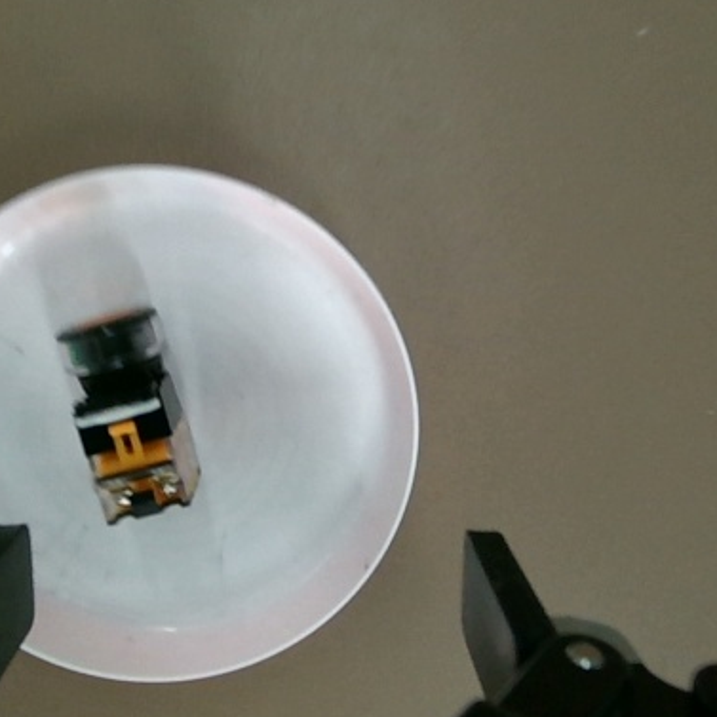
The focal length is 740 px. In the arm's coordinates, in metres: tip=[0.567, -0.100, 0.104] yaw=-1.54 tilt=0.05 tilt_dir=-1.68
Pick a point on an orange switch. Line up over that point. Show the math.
Orange switch: pixel (126, 419)
Going straight down, the gripper lands at: (255, 405)
Gap right in the image: about -0.042 m
Gap up in the image: about 0.005 m
Image right, in the arm's axes = (cos(yaw), sin(yaw)) = (cos(-1.54), sin(-1.54)) = (0.031, -1.000)
Image up, in the arm's axes = (-sin(yaw), cos(yaw)) = (1.000, 0.031)
Move = gap right * image right + gap up * image up = -0.042 * (0.031, -1.000) + 0.005 * (1.000, 0.031) = (0.004, 0.042) m
New position = tip + move = (0.567, -0.100) + (0.004, 0.042) = (0.571, -0.058) m
Distance to move = sqrt(0.004^2 + 0.042^2) = 0.042 m
Already lined up (within 0.02 m)? 0.042 >= 0.02, so no
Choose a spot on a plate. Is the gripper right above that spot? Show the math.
Plate: pixel (320, 371)
Going straight down, the gripper lands at: (255, 405)
Gap right in the image: about 0.024 m
Gap up in the image: about 0.012 m
Image right, in the arm's axes = (cos(yaw), sin(yaw)) = (cos(-1.54), sin(-1.54)) = (0.031, -1.000)
Image up, in the arm's axes = (-sin(yaw), cos(yaw)) = (1.000, 0.031)
Move = gap right * image right + gap up * image up = 0.024 * (0.031, -1.000) + 0.012 * (1.000, 0.031) = (0.013, -0.024) m
New position = tip + move = (0.567, -0.100) + (0.013, -0.024) = (0.580, -0.124) m
Distance to move = sqrt(0.013^2 + (-0.024)^2) = 0.027 m
Lined up (within 0.02 m)? 0.027 >= 0.02, so no
